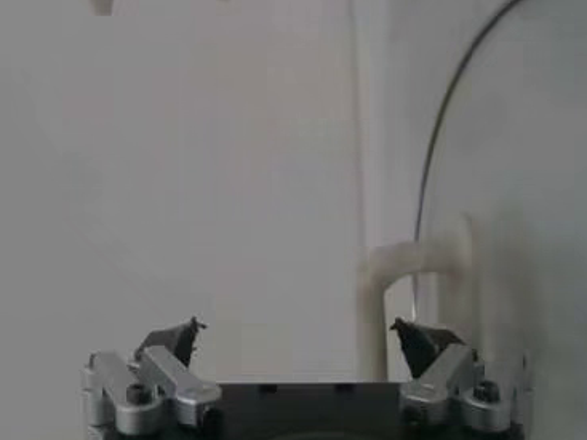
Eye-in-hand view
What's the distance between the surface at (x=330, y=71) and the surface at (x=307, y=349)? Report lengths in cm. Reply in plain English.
From the surface at (x=330, y=71) to the surface at (x=307, y=349) it is 30 cm.
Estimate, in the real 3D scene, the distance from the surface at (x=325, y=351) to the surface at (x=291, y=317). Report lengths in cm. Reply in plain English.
Going straight from the surface at (x=325, y=351) to the surface at (x=291, y=317) covers 5 cm.
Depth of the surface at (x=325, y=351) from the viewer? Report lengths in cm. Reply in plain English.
The surface at (x=325, y=351) appears at a camera distance of 57 cm.
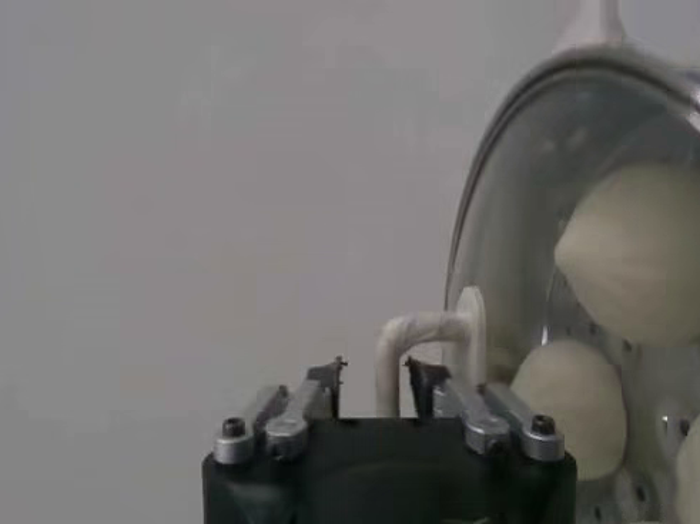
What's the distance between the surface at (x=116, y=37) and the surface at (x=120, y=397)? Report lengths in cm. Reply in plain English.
From the surface at (x=116, y=37) to the surface at (x=120, y=397) it is 37 cm.
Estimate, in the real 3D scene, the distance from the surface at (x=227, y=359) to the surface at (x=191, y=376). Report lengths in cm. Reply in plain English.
Going straight from the surface at (x=227, y=359) to the surface at (x=191, y=376) covers 4 cm.
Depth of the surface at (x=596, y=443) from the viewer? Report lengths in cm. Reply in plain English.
The surface at (x=596, y=443) appears at a camera distance of 24 cm.
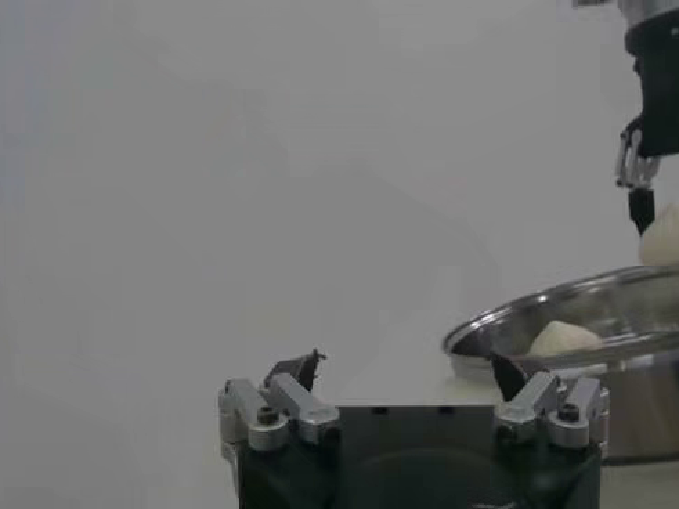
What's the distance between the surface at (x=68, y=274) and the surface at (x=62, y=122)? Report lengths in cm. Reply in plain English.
From the surface at (x=68, y=274) to the surface at (x=62, y=122) it is 21 cm.
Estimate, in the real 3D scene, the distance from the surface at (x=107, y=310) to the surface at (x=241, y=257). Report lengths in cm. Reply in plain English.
Going straight from the surface at (x=107, y=310) to the surface at (x=241, y=257) covers 19 cm.
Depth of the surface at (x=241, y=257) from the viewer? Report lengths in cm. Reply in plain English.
The surface at (x=241, y=257) appears at a camera distance of 66 cm.
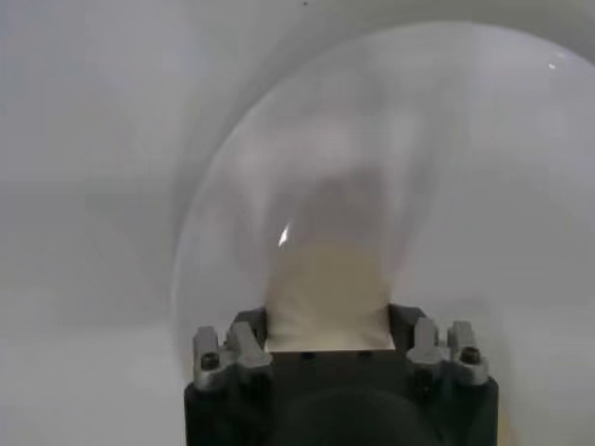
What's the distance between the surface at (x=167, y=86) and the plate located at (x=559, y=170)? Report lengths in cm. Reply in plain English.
From the surface at (x=167, y=86) to the plate located at (x=559, y=170) it is 24 cm.
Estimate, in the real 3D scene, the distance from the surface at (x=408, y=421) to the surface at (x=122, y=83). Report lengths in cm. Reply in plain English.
Going straight from the surface at (x=408, y=421) to the surface at (x=122, y=83) covers 24 cm.
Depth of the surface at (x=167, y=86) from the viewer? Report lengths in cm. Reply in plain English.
The surface at (x=167, y=86) appears at a camera distance of 24 cm.
